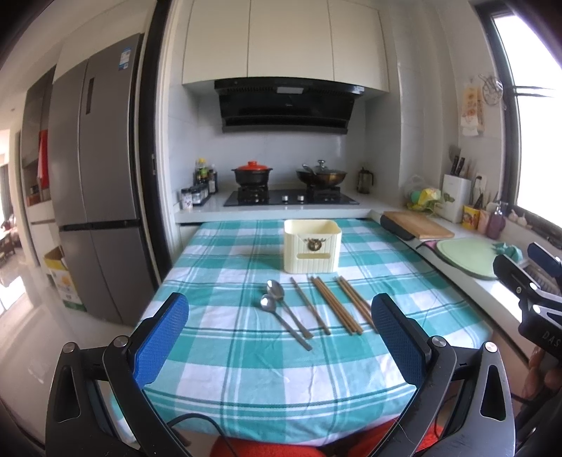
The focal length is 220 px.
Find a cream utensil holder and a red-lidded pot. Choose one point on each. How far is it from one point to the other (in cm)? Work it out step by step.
Cream utensil holder: pixel (311, 242), depth ≈ 59.2 cm
Red-lidded pot: pixel (252, 173), depth ≈ 122.8 cm
Difference in the image plane ≈ 44.2 cm
Depth difference = 122.8 - 59.2 = 63.6 cm
Straight-line distance = √(difference in the image plane² + depth difference²) = √(44.2² + 63.6²) = 77.5 cm
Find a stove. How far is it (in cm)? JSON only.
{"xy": [256, 195], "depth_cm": 128.7}
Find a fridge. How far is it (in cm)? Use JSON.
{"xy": [94, 191], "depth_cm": 86.8}
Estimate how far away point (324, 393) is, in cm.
27.3
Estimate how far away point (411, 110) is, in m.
0.989
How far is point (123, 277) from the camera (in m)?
1.062
